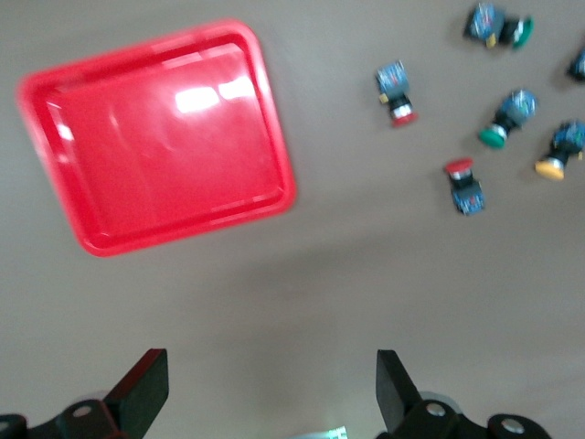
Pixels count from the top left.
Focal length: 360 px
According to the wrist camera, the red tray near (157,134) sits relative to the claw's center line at 159 mm up.
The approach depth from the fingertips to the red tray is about 361 mm.
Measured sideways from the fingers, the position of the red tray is 189 mm to the left.
